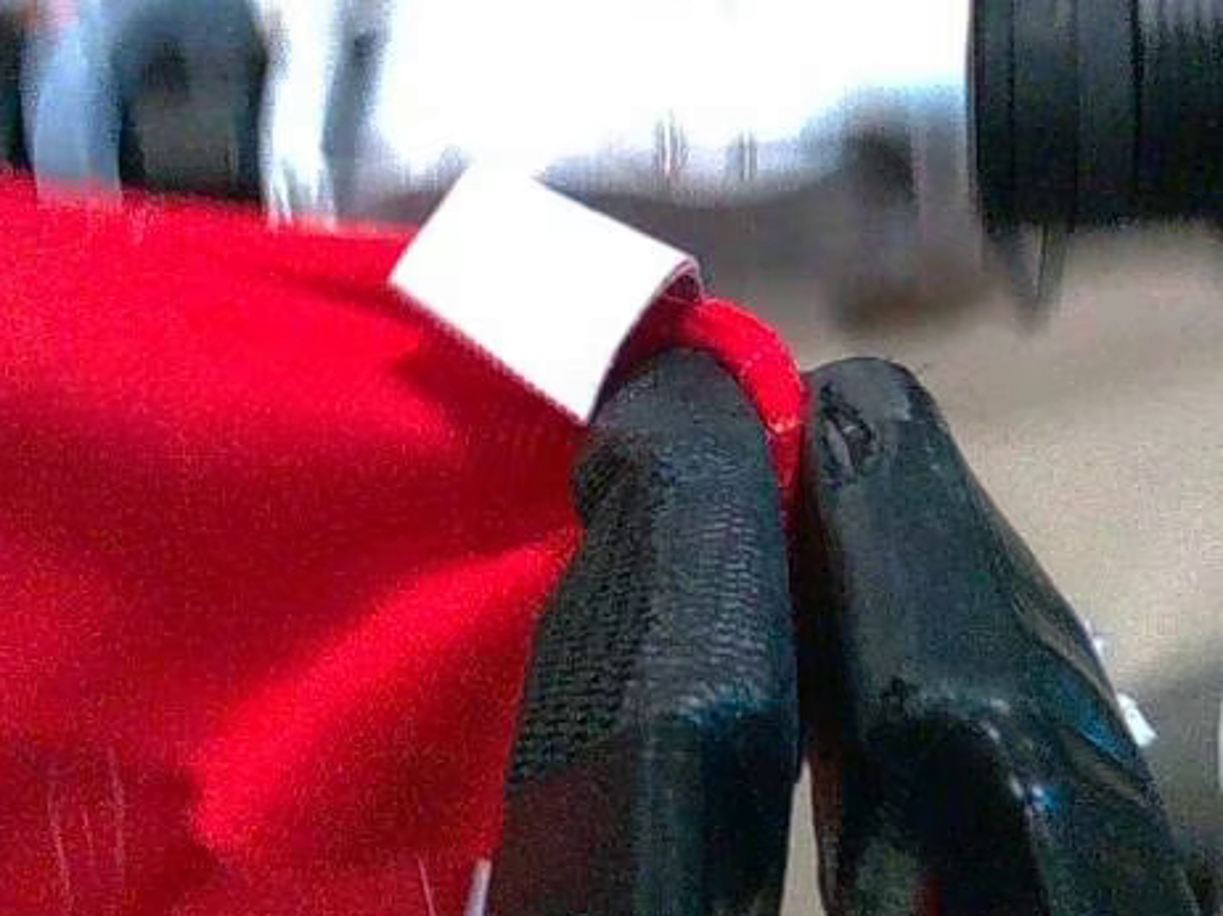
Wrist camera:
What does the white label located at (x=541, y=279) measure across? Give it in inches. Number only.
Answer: 0.6
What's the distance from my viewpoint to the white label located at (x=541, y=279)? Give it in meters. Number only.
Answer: 0.093
